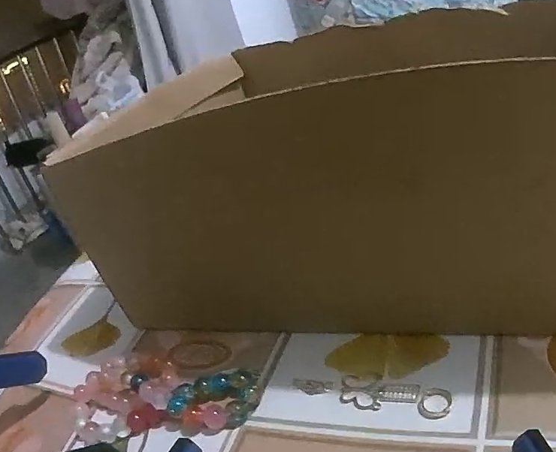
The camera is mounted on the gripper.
nearest to cam (the point at (9, 436)|the point at (491, 212))	the point at (491, 212)
farther one between the point at (124, 69) and the point at (536, 272)	the point at (124, 69)
distance camera to the point at (339, 234)	17 cm
